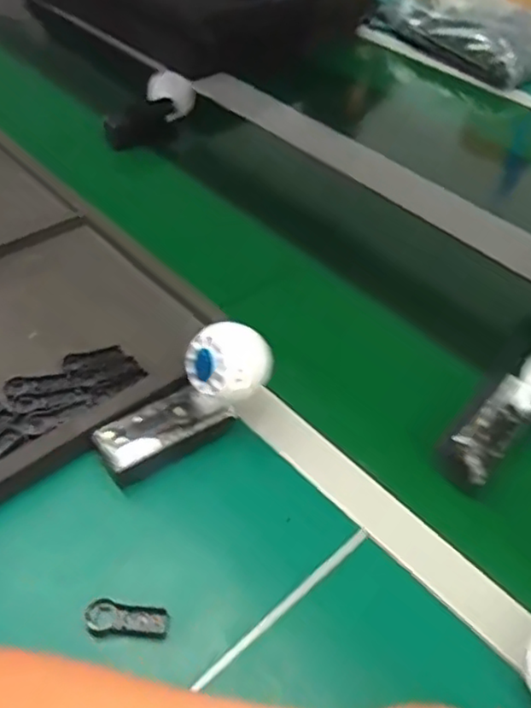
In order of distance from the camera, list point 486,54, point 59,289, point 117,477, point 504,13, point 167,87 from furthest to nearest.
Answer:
point 504,13
point 486,54
point 167,87
point 59,289
point 117,477

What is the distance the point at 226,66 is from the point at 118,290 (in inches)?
26.58

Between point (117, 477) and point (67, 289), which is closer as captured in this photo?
point (117, 477)

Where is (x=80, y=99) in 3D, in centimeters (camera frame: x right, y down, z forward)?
(-35.0, -48.2, 122.0)

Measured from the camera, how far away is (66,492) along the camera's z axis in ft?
1.632

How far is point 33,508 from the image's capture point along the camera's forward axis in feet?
1.608

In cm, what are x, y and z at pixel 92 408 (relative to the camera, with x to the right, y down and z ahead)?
(-14.4, 4.5, 54.0)

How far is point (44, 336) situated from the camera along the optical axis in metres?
0.622

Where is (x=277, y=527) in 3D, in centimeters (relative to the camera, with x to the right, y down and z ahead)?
(1.0, 13.1, 48.8)

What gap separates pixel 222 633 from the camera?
43.6 cm

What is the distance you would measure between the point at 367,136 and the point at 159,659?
5.809 ft

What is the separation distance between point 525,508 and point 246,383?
0.301 metres

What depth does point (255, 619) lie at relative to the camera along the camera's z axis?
0.443 meters

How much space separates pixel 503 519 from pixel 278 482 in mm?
245

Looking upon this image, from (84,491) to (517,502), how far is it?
1.289 ft

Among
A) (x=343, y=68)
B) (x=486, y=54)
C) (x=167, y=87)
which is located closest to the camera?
(x=167, y=87)

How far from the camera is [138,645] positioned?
0.429 meters

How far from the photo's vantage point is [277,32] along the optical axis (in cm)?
125.1

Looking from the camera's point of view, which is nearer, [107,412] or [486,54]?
[107,412]

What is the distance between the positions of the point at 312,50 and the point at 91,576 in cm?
122.8

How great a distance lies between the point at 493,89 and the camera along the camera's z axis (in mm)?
1153

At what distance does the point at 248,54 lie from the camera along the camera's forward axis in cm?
125.0

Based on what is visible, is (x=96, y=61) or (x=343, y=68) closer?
(x=96, y=61)
